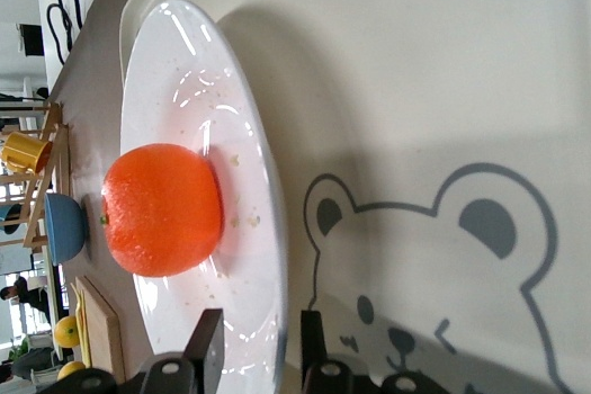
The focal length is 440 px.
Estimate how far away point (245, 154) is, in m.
0.23
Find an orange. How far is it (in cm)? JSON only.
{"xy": [163, 211], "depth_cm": 22.8}
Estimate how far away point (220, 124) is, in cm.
24.4
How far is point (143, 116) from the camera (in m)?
0.29
